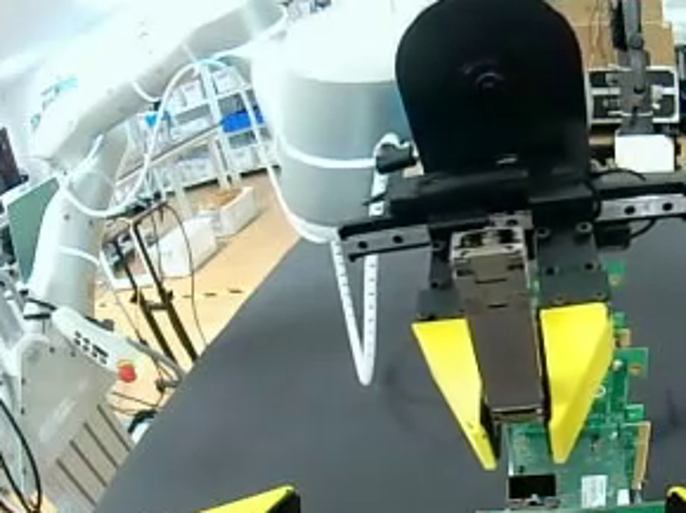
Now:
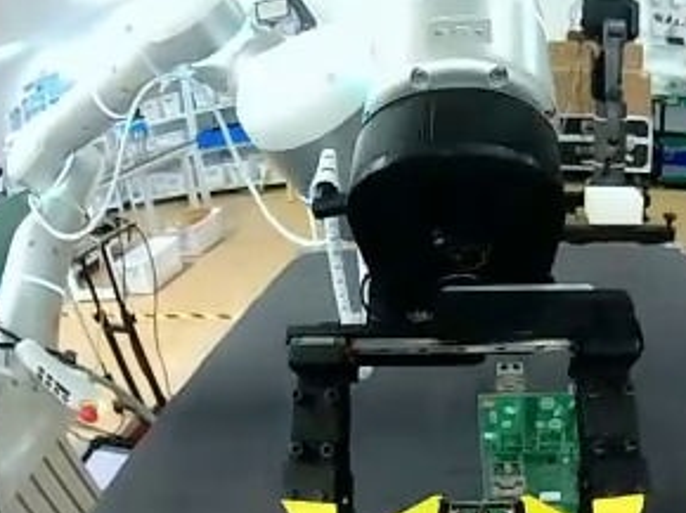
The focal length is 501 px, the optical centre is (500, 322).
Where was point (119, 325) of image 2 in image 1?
[157, 302]
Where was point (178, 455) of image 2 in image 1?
[213, 402]
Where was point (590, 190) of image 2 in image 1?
[619, 140]
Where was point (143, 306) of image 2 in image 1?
[180, 287]
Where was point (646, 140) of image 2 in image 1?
[673, 90]
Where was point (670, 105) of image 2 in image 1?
out of view
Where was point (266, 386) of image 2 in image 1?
[301, 323]
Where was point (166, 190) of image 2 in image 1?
[196, 176]
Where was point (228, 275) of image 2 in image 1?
[263, 250]
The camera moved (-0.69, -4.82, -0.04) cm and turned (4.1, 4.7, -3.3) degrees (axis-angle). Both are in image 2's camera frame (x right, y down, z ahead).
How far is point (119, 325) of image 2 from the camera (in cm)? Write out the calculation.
In image 1: (157, 302)
Lens distortion: too large to triangulate
Depth by eye ≈ 133.4 cm
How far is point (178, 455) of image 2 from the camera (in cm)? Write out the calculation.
In image 1: (213, 402)
Lens distortion: too large to triangulate
Depth by eye ≈ 42.2 cm
